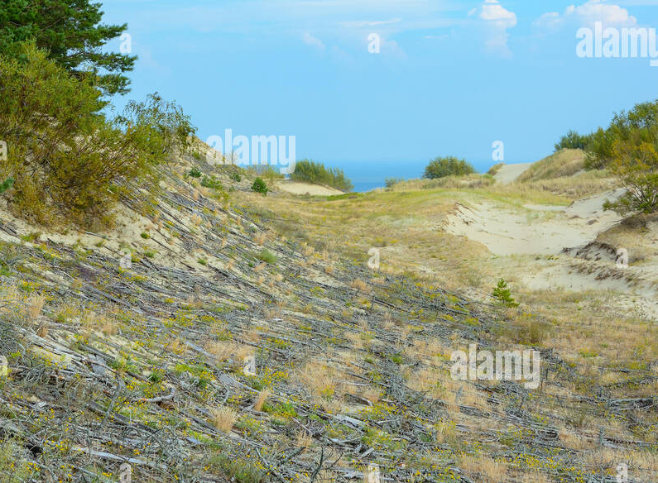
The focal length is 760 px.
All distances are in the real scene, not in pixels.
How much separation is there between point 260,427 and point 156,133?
12476 mm

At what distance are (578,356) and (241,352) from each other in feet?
28.2

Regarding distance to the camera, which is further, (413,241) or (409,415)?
(413,241)

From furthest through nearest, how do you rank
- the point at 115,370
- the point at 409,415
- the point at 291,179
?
1. the point at 291,179
2. the point at 409,415
3. the point at 115,370

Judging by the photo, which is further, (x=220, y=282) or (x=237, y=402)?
(x=220, y=282)

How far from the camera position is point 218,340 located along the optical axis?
13.4m

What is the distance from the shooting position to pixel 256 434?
9.21 meters

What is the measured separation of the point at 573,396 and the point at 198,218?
12.7m

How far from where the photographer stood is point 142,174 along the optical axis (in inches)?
841

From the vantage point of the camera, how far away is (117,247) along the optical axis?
1803 cm

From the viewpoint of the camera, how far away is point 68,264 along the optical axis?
51.4 ft

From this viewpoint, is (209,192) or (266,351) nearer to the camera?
(266,351)

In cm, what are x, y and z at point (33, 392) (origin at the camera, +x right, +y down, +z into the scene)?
(-326, 167, 823)

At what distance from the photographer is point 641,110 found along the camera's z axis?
2260 inches

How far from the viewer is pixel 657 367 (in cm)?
1682

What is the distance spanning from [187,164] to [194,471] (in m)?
28.4

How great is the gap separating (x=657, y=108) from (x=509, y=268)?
32.4 meters

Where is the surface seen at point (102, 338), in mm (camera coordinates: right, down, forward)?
(-3336, 1435, 11008)

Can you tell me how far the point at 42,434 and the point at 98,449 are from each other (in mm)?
577

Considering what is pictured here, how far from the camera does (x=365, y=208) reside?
45.5 metres

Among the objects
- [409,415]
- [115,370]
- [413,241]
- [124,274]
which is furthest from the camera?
[413,241]

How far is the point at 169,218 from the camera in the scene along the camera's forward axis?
2175cm

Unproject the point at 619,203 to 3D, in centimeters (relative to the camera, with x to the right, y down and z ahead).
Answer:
(1193, -164, 3278)
